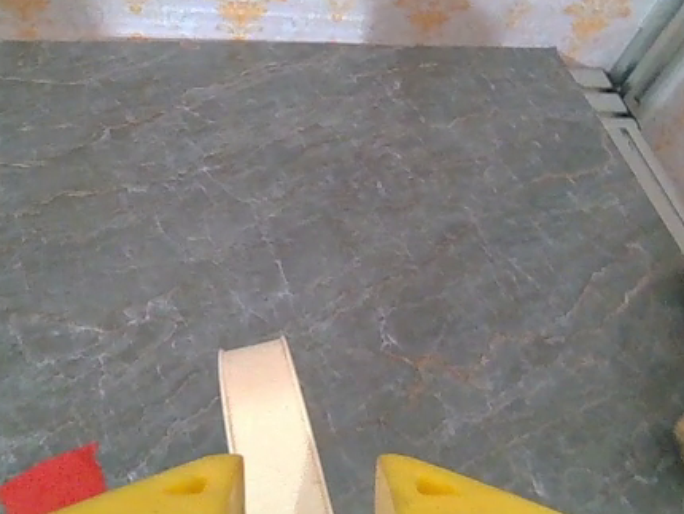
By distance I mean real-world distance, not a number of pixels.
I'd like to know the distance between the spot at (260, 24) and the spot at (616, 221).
Roughly 0.282 m.

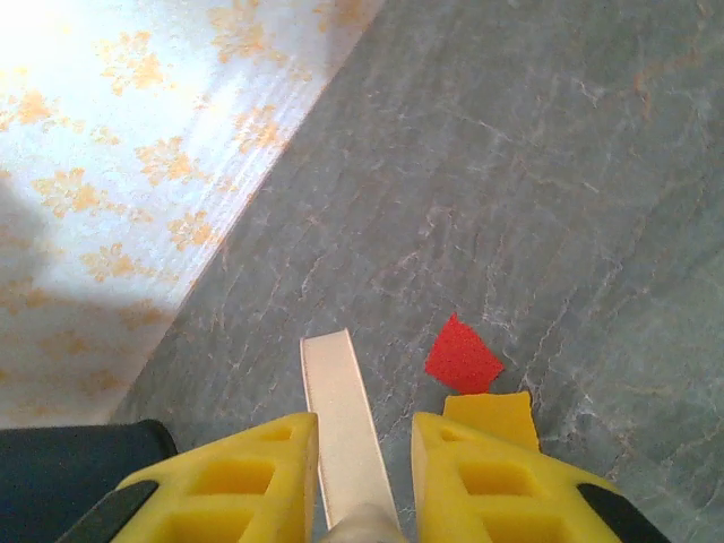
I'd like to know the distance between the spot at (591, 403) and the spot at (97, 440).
Roughly 0.476 m.

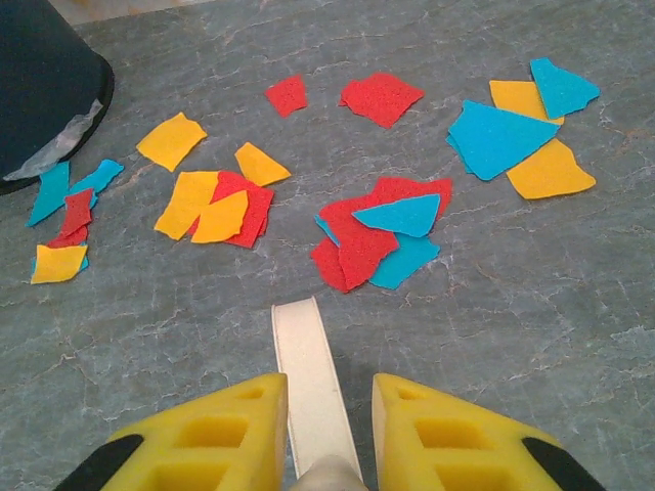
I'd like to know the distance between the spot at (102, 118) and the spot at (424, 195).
Roughly 0.384 m.

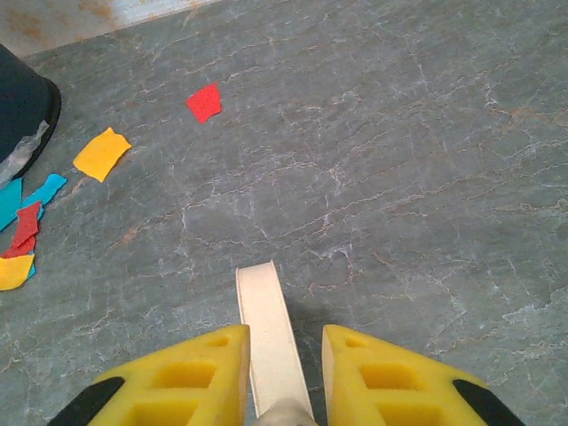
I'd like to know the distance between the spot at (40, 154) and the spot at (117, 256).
Roughly 0.220 m.

